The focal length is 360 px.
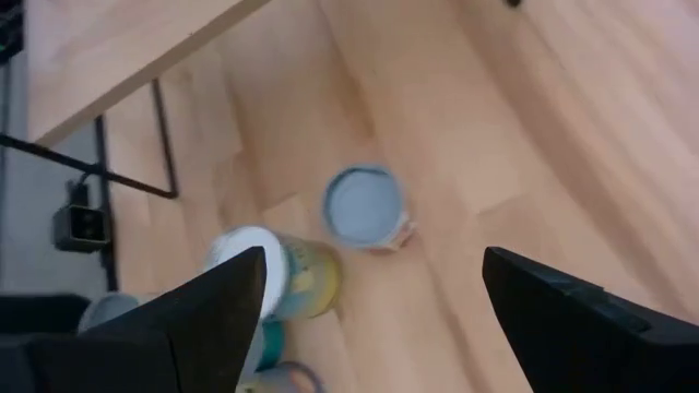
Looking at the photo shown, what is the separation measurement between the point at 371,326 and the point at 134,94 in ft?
1.42

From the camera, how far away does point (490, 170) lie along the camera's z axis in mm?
289

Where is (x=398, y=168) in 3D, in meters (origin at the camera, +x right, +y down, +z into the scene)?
(0.046, -0.027, 0.318)

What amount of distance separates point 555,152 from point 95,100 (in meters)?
0.35

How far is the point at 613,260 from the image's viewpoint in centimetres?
24.4

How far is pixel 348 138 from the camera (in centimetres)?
34.2

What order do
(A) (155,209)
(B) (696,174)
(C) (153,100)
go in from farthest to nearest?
(C) (153,100)
(A) (155,209)
(B) (696,174)

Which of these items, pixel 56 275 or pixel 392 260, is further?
pixel 56 275

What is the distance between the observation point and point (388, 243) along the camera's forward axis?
0.26 metres

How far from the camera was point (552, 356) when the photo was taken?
7.8cm

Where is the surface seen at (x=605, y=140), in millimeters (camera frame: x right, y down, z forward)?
(195, -44, 265)

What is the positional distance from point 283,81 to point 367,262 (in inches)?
8.67

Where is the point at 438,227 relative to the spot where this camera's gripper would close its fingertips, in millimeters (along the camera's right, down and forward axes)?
(65, 5, 183)

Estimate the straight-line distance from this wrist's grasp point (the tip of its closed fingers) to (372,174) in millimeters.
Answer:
162

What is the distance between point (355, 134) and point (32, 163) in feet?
1.32

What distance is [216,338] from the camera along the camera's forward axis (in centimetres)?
7.5

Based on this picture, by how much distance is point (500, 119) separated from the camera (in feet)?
0.97

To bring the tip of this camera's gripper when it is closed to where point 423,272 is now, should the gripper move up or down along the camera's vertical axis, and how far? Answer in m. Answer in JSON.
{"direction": "down", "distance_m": 0.041}

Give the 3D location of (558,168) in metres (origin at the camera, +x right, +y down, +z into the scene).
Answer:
(0.163, -0.023, 0.271)

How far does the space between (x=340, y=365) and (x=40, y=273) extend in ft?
1.24

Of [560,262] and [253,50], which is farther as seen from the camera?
[253,50]

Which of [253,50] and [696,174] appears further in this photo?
[253,50]

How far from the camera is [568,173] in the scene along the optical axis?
0.27 metres

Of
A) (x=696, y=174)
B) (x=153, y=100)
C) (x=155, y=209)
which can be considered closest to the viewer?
(x=696, y=174)

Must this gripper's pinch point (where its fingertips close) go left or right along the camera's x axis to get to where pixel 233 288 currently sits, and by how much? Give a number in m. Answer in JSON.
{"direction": "left", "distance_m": 0.037}

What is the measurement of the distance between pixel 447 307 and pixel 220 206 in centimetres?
24.7

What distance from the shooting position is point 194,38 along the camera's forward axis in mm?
241
